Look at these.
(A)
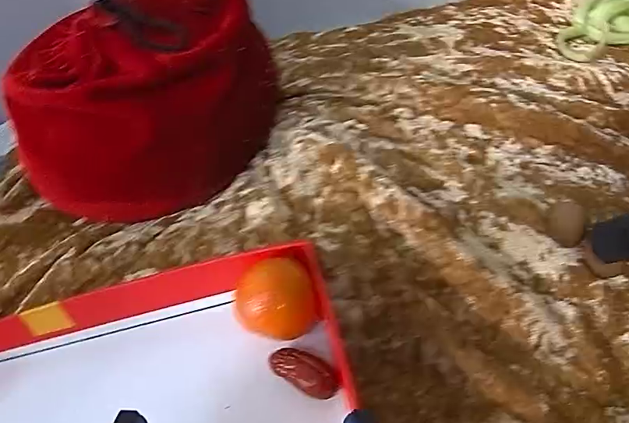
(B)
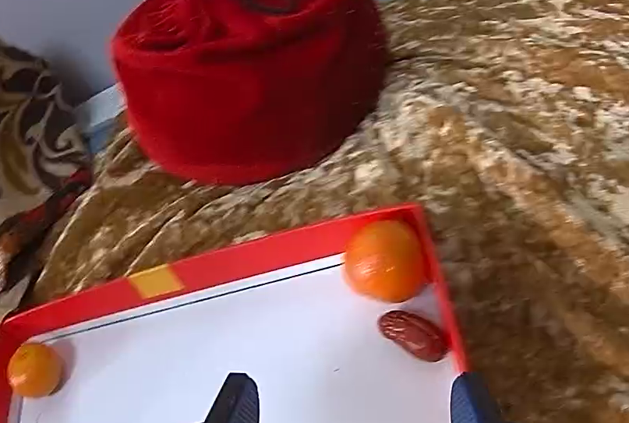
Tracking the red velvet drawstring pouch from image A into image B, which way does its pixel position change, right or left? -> right
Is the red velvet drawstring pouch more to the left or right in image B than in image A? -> right
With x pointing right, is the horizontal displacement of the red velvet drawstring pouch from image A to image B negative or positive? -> positive
